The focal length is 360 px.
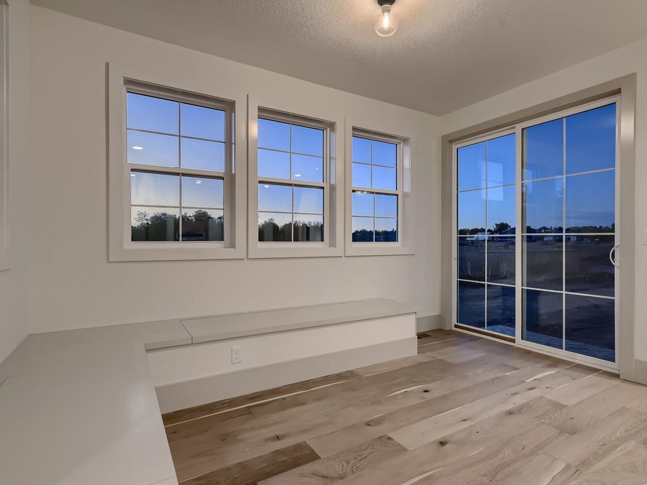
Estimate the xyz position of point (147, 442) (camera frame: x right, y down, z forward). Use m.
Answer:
(-0.55, 0.62, 1.13)

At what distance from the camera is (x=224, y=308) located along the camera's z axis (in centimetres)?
304

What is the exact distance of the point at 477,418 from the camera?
2177 mm

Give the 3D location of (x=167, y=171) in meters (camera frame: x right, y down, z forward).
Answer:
(-1.25, -0.56, 2.92)

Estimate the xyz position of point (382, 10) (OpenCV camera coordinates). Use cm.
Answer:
(38, -148, 229)

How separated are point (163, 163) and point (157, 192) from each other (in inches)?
9.3

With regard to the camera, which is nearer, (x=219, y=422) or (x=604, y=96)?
(x=219, y=422)

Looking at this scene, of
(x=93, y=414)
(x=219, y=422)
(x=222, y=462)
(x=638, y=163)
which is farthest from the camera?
(x=638, y=163)

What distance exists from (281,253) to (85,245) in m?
1.47

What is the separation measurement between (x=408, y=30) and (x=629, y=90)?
1.79 m

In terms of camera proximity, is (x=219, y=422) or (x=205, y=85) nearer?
(x=219, y=422)

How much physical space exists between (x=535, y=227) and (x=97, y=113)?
3.86m

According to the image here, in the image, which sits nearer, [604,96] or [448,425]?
[448,425]

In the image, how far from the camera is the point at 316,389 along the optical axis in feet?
8.71

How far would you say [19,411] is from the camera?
4.46ft

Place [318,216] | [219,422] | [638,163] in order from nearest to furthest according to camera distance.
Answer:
[219,422]
[638,163]
[318,216]

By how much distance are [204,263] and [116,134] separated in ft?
3.72

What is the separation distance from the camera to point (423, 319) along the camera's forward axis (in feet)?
13.9

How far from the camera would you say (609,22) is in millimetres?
2435

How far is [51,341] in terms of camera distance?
2278 millimetres

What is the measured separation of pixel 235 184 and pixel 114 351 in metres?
1.57

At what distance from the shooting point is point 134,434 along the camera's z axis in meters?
1.17

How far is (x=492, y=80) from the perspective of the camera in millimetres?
3377
